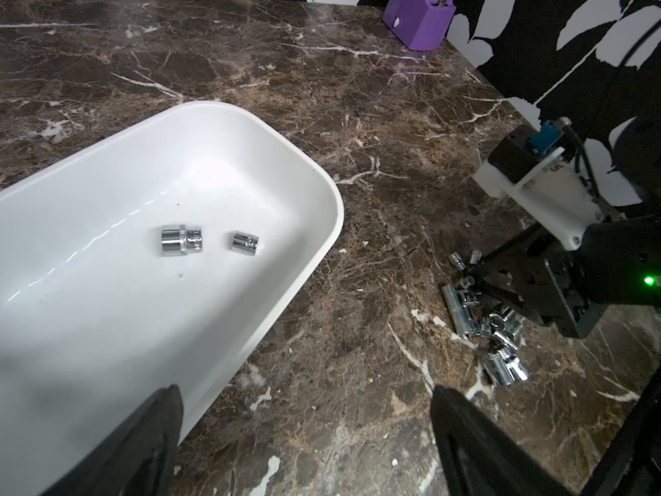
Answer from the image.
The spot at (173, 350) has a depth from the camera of 7.6 inches.
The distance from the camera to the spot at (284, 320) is 9.2 inches.
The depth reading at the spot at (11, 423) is 5.8 inches.
